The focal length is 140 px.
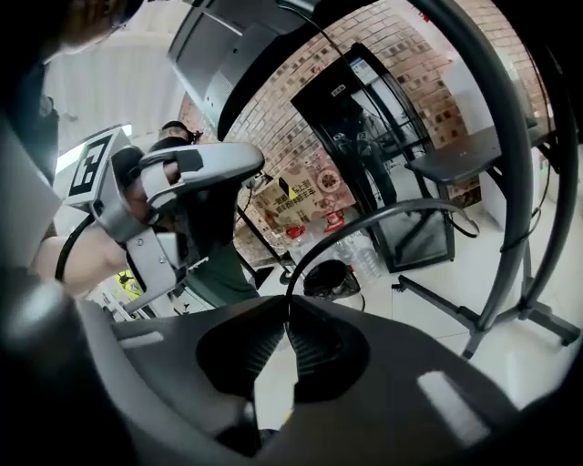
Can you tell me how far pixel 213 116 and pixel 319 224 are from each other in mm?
650

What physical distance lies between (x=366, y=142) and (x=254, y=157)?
509 millimetres

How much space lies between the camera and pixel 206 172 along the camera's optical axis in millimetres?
93

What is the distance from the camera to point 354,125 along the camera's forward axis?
1.314 feet

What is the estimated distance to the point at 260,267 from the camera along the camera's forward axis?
1.998 meters

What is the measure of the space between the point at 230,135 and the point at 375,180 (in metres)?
1.231

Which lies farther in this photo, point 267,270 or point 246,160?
point 267,270

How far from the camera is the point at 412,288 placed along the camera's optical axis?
1.438 feet

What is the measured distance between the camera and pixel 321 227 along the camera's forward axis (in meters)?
0.734

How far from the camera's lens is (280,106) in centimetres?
75.3

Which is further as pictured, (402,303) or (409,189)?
(402,303)

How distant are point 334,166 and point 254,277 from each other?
58.83 inches

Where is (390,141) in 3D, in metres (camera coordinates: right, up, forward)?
(0.358, 0.315, 0.373)

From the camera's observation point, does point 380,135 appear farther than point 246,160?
Yes

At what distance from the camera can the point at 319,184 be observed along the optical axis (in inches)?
23.54

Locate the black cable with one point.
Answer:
(315, 248)

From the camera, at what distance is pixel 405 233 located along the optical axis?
516mm

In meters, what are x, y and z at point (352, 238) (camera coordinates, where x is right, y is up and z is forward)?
(0.306, -0.045, 0.627)
